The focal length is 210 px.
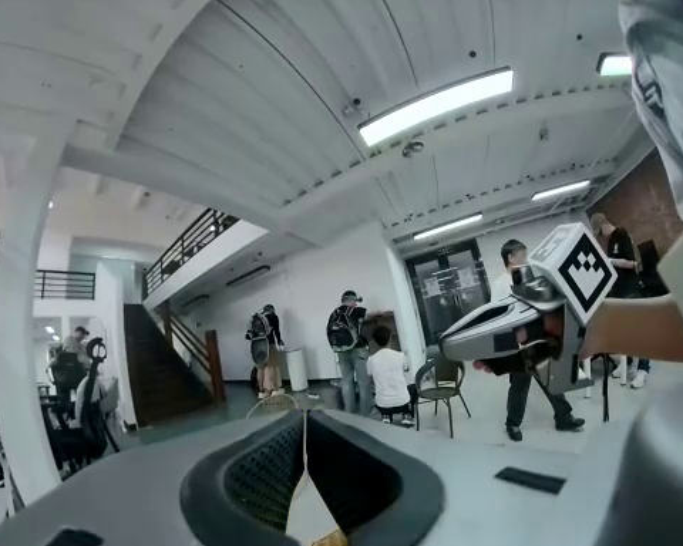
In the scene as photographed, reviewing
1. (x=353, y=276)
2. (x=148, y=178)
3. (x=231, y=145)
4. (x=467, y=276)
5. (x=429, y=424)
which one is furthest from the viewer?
(x=467, y=276)

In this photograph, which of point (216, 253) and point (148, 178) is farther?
point (216, 253)

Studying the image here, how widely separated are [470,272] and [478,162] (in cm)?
312.4

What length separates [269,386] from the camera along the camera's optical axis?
10.192 ft

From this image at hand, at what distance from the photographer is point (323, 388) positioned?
318.0cm

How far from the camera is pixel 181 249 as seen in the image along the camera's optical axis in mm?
4292

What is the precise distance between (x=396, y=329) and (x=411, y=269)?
2.795 m

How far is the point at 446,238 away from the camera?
5043mm

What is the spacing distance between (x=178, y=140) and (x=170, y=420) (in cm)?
337.6

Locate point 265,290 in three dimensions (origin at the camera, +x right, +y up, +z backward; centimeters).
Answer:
(-156.2, -34.8, -421.3)

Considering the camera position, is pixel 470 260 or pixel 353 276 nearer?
pixel 353 276

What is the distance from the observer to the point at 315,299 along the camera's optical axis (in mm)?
3770

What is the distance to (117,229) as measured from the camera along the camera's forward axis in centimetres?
443.5

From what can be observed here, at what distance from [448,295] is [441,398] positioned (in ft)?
12.769

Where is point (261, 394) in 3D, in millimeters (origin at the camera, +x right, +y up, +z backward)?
(-1320, -2057, -3074)

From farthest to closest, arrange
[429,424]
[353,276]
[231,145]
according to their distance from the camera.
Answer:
1. [353,276]
2. [429,424]
3. [231,145]

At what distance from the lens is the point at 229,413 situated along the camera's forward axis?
230.7 centimetres

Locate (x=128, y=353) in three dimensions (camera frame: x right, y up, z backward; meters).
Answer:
(-2.789, -0.992, -1.855)

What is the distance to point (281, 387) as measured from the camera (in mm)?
3421

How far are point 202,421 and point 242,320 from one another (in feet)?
8.481

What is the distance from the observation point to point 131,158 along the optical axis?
109.4 cm

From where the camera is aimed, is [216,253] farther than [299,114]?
Yes

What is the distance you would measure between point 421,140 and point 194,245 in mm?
4613
